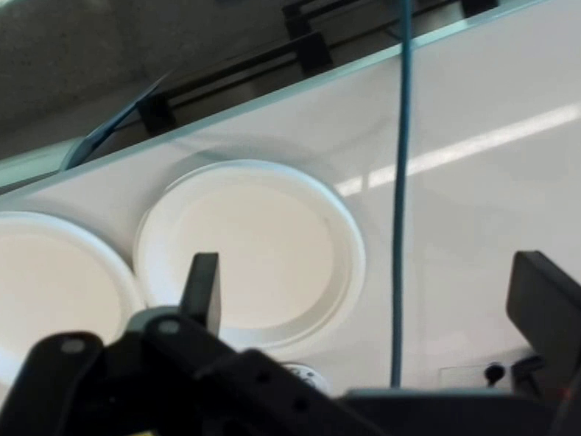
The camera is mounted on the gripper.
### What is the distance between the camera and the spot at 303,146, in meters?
0.495

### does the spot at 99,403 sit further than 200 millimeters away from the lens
No

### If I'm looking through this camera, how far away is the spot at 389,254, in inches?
21.1

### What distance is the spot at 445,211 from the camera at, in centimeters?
51.9

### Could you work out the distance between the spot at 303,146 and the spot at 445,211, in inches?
5.8

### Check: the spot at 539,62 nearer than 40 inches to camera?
Yes

